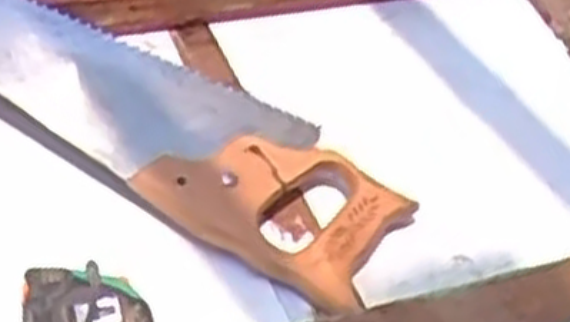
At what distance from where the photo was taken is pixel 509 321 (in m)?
0.67

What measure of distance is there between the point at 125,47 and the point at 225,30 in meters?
0.10

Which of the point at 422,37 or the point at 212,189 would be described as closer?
the point at 212,189

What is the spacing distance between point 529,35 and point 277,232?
1.073 feet

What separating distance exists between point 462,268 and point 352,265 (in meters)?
0.09

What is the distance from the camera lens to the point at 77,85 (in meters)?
0.72

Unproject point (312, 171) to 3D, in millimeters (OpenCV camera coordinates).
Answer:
(18, 6, 735)

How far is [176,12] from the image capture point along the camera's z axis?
2.686ft

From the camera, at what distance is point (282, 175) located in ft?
2.35

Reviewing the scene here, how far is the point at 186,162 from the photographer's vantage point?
0.71 metres

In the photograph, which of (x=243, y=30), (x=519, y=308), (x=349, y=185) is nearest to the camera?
(x=519, y=308)

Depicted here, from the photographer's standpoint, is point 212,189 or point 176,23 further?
point 176,23

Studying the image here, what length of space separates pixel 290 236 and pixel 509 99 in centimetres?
25.0

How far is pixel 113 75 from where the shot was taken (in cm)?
74.1

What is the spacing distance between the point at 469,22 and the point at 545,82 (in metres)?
0.08

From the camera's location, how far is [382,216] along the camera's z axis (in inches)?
28.71

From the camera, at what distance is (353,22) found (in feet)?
2.90

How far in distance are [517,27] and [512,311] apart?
325 mm

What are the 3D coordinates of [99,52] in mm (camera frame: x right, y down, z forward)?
(-130, -76, 754)

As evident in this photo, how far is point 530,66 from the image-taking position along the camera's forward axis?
2.957 feet

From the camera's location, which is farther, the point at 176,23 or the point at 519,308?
the point at 176,23

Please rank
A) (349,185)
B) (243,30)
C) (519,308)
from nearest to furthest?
(519,308) < (349,185) < (243,30)

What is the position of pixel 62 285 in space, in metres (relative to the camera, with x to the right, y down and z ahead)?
(-0.126, 0.070, 0.613)
